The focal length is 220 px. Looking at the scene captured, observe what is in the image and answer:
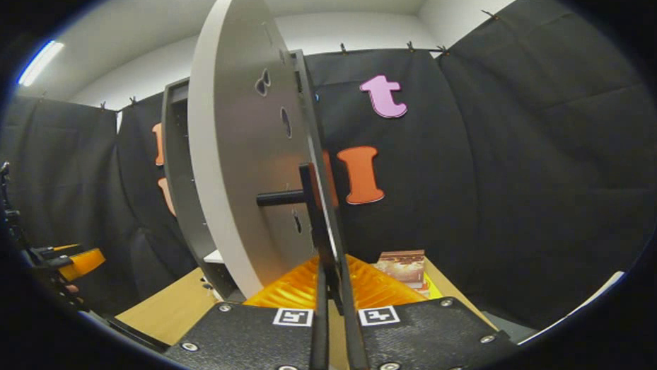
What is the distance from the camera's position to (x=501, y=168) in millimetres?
747

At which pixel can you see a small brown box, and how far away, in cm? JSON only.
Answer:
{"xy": [403, 266], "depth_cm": 63.2}

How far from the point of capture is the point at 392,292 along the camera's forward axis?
9.4cm

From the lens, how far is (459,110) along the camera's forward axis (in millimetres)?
862

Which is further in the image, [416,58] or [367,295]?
[416,58]

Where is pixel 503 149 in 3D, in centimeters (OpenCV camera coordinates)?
(82.9, -18.6, 71.7)

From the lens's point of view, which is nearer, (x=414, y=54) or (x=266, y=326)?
(x=266, y=326)

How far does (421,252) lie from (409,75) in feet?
3.05

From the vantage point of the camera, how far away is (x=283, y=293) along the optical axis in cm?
9.5

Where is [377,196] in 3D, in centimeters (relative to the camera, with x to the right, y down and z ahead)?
(22.1, 5.8, 95.5)

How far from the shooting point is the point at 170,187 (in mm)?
447

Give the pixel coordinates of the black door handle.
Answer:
(313,208)

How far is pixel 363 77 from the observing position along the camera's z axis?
3.007ft

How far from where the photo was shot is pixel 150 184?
0.88 m

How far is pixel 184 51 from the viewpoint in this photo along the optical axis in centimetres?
84.9

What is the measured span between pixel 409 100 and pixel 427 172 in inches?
15.60

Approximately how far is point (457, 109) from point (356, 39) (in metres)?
0.73

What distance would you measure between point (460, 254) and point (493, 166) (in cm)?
53.5

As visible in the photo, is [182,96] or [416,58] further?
[416,58]
